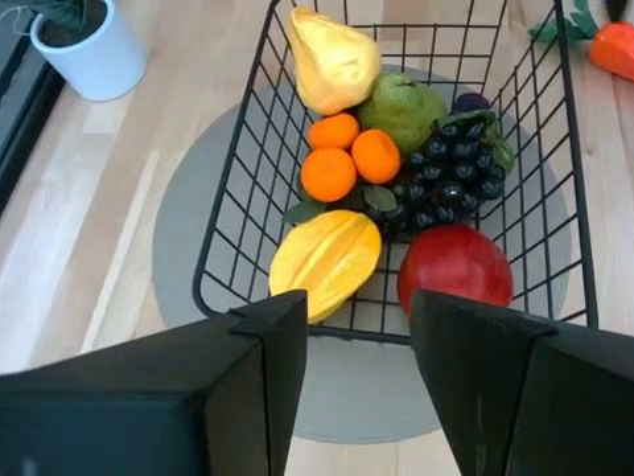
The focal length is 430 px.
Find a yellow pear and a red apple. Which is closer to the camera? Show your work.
Yellow pear: pixel (337, 53), depth: about 33.7 cm
Red apple: pixel (455, 263), depth: about 27.7 cm
Comparison: 27.7 < 33.7
Answer: red apple
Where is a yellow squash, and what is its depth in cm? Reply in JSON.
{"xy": [329, 251], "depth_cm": 30.4}
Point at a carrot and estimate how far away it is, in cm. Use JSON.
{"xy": [628, 52], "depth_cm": 40.2}
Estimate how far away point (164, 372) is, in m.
0.04
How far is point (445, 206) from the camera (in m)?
0.33
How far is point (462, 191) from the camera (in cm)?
32.6
